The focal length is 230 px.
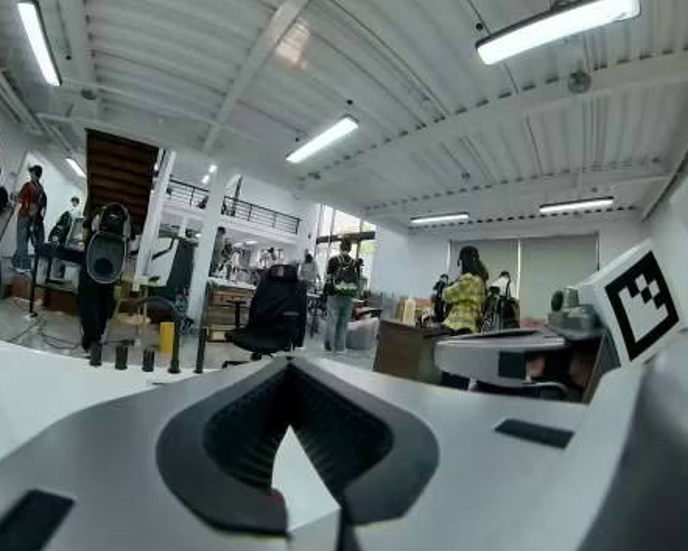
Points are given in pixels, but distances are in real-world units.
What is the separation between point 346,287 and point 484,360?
3.212 m

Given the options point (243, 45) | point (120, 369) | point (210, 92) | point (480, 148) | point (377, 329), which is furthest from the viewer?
point (377, 329)

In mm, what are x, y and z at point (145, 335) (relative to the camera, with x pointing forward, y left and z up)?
(2096, 2233, -784)

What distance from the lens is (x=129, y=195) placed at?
3033 millimetres

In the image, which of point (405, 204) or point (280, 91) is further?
point (405, 204)

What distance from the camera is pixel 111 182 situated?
2.668 m

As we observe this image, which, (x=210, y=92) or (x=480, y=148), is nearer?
(x=210, y=92)

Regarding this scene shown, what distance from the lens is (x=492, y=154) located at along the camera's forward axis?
2.665 metres

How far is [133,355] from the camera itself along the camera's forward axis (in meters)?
1.592

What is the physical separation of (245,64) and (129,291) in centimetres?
316.5

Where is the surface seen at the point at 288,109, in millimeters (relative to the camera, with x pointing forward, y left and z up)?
(2165, 534, 1833)

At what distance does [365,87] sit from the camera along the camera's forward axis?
1.835 m

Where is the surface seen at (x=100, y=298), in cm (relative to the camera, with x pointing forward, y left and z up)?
(134.5, 203.7, -27.2)

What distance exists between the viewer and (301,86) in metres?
1.826

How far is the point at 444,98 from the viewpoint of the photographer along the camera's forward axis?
74.34 inches

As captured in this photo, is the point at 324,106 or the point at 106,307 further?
the point at 324,106

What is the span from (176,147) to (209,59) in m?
1.676

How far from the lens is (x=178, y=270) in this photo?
9.891ft

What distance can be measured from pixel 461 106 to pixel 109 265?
3542mm

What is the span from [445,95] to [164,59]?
272.9 centimetres

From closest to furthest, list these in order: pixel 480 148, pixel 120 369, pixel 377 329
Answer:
pixel 120 369, pixel 480 148, pixel 377 329

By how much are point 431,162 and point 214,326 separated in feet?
12.139

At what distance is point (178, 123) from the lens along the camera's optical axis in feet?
7.467
